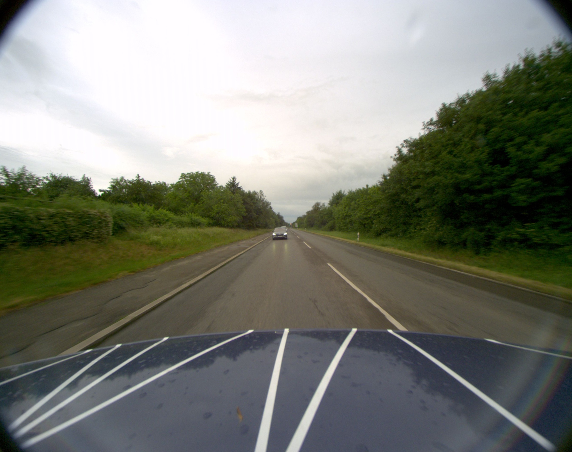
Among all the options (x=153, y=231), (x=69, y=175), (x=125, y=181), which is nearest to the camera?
(x=153, y=231)

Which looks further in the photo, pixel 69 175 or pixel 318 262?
pixel 69 175

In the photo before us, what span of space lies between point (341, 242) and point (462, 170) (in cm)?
1291

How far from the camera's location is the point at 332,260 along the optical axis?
9778mm

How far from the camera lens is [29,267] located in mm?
5976

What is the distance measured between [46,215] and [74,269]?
95.9 inches

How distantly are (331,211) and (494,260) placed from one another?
140ft

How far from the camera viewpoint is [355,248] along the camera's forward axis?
1581 centimetres

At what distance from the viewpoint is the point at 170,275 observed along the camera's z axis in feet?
22.0

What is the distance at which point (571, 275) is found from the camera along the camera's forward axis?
666cm

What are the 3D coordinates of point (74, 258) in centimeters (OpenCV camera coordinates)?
(-803, 115, 758)

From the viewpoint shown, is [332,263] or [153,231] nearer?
[332,263]

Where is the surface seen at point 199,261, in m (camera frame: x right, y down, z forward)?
(-4.06, 1.54, 9.30)

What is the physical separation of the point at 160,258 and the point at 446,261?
1501cm

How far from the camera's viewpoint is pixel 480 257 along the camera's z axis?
33.0ft

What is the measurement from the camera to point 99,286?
206 inches

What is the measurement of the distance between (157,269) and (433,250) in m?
15.3

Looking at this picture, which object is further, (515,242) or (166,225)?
(166,225)

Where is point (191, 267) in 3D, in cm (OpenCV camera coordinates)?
(-384, 158, 810)

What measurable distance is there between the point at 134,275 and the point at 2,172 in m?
25.6

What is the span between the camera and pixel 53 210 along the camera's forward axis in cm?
783

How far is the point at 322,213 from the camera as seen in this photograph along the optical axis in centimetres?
6000

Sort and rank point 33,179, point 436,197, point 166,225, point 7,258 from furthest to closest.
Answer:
point 33,179 → point 166,225 → point 436,197 → point 7,258
